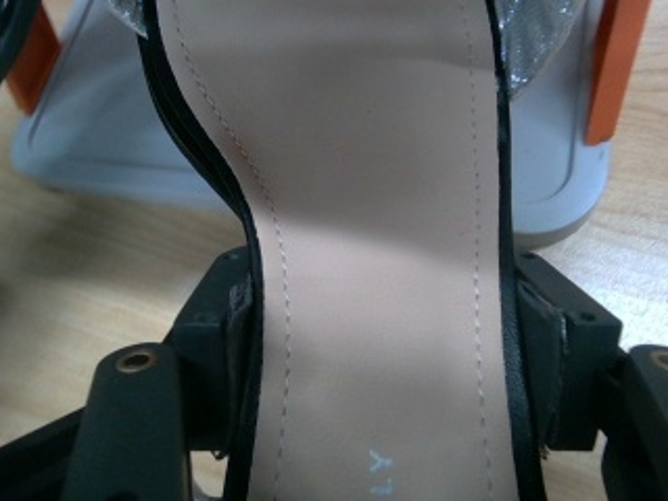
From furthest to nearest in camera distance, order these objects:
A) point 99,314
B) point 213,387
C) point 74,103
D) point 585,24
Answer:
point 74,103
point 99,314
point 585,24
point 213,387

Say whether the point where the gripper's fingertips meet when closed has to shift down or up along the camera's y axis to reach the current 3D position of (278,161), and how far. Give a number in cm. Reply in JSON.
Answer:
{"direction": "up", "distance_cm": 2.3}

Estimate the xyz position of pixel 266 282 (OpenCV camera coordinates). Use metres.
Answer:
(-0.012, 0.006, 0.079)

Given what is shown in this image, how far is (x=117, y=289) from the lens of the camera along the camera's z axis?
180 mm

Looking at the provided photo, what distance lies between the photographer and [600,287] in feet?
0.427

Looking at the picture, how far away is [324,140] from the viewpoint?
0.277ft

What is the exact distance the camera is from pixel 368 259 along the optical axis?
0.079 metres

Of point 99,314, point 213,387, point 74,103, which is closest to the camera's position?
point 213,387

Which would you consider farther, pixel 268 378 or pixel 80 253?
pixel 80 253

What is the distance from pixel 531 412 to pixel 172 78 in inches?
3.46

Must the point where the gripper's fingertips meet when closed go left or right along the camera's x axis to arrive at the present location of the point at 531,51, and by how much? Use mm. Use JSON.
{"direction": "right", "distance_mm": 27}

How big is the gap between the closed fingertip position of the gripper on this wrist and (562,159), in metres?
0.071

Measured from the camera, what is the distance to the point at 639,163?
0.449 ft

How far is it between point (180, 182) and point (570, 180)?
134mm

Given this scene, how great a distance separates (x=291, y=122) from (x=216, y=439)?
57mm

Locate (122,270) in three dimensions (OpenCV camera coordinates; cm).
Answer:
(-8.5, 0.8, 18.1)

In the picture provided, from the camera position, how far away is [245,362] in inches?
3.00

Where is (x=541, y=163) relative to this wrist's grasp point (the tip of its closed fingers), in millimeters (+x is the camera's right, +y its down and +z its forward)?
(53, -32, 23)

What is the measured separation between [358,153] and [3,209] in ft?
0.675

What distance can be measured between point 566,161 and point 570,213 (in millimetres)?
17

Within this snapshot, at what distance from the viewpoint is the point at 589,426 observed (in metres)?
0.072

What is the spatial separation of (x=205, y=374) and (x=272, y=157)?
0.040m

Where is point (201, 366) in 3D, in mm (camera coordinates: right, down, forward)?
(-20, 18, 69)

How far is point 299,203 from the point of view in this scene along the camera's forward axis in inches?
3.23

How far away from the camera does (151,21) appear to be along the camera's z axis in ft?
0.279

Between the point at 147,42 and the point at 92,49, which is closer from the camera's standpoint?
the point at 147,42

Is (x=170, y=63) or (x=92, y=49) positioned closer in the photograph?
(x=170, y=63)
